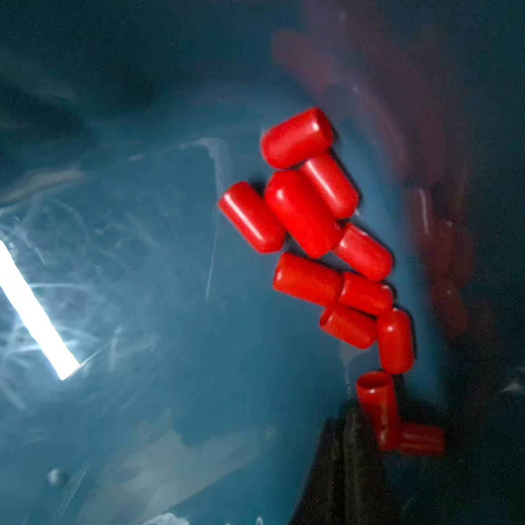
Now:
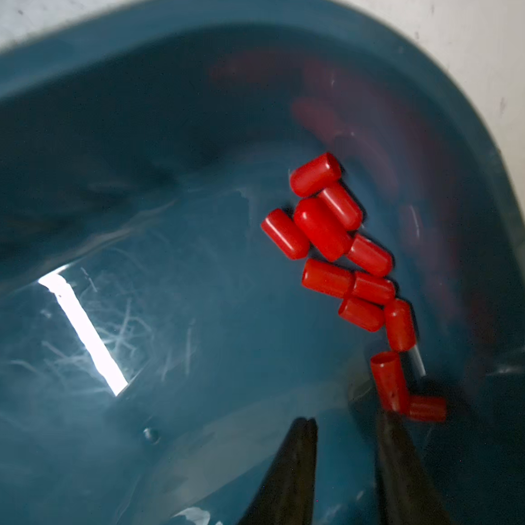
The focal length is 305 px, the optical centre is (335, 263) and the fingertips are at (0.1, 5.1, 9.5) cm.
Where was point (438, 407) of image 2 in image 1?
[435, 438]
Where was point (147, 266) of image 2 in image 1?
[49, 251]
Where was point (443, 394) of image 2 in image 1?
[440, 422]
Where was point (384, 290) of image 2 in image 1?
[380, 297]
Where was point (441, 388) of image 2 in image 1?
[438, 414]
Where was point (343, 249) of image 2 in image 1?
[330, 243]
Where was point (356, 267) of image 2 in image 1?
[345, 266]
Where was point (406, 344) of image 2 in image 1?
[402, 365]
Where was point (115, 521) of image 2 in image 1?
out of view
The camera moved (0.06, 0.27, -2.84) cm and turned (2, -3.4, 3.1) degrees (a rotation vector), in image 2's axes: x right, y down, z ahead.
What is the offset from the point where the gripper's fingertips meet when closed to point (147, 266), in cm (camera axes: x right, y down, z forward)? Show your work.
Match in image 1: (49, 251)
Lens distortion: small
Without the rotation = (49, 251) rotated by (-2, 3.4, -3.1) degrees = (81, 276)
Disparity in x = 81 - 147 = -66 px
Pixels from centre = 81 - 335 = -254 px
Depth = (focal length · move right - pixels from centre · move ahead) / disparity = (305 · 0.06 - (-254) · (-2.84)) / (-66) = (18.3 - 721.36) / (-66) = -703.06 / (-66) = 10.7 cm
Right of the camera = (x - centre x) · depth / focal length = (147 - 335) · 10.7 / 305 = -6.6 cm
Down from the camera = (y - centre y) · depth / focal length = (266 - 263) · 10.7 / 305 = 0.1 cm
Offset = (right, down, depth) - fingertips = (-6.6, 0.1, 10.7) - (0.1, 5.1, 9.5) = (-6.7, -5.0, 1.2) cm
Between the fingers? no
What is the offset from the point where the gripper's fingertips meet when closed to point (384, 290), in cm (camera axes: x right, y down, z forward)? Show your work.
Match in image 1: (380, 297)
Lens distortion: small
Without the rotation = (380, 297) rotated by (-2, 3.4, -3.1) degrees = (401, 305)
Disparity in x = 401 - 384 = 17 px
Pixels from centre = 401 - 335 = 66 px
Depth = (focal length · move right - pixels from centre · move ahead) / disparity = (305 · 0.06 - 66 · (-2.84)) / 17 = (18.3 - (-187.44)) / 17 = 205.74 / 17 = 12.1 cm
Right of the camera = (x - centre x) · depth / focal length = (384 - 335) · 12.1 / 305 = 1.9 cm
Down from the camera = (y - centre y) · depth / focal length = (290 - 263) · 12.1 / 305 = 1.1 cm
Offset = (right, down, depth) - fingertips = (1.9, 1.1, 12.1) - (0.1, 5.1, 9.5) = (1.8, -4.0, 2.6) cm
Between the fingers? no
